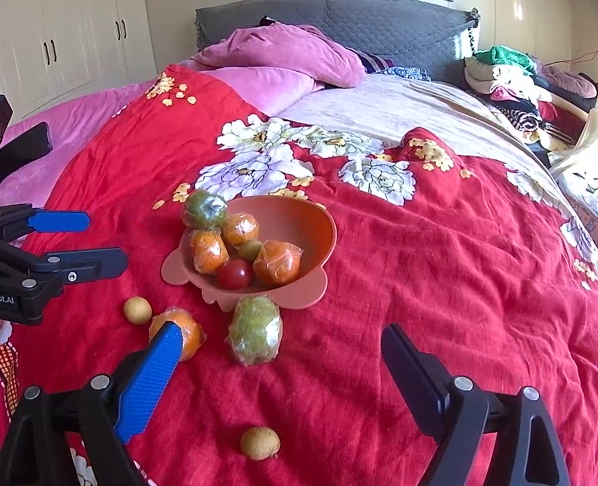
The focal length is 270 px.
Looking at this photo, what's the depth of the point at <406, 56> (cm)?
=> 140.3 centimetres.
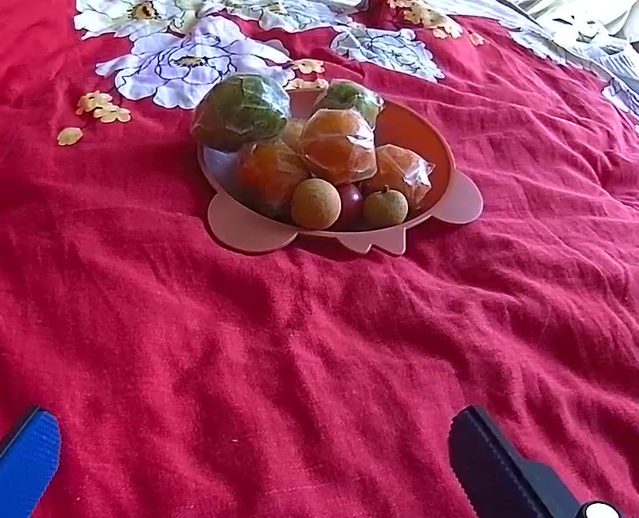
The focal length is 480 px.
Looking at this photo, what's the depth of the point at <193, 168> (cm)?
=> 26.2 centimetres.
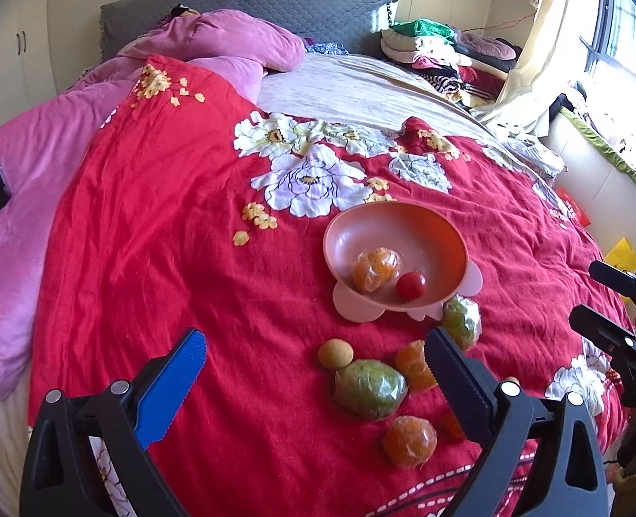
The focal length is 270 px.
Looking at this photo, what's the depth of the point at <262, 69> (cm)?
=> 75.6 centimetres.
